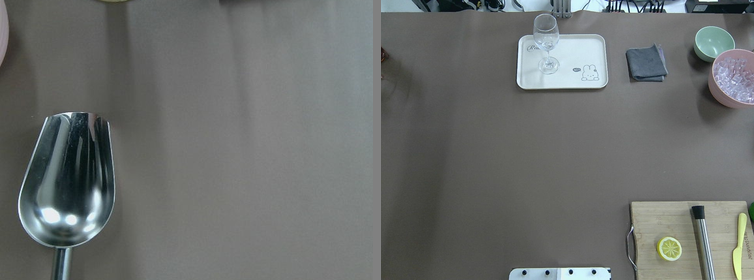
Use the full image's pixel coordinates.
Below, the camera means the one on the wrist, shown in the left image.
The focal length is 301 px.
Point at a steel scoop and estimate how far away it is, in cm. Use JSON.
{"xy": [66, 193], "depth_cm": 31.3}
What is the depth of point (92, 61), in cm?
36.3
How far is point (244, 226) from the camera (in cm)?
35.5
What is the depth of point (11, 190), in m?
0.352
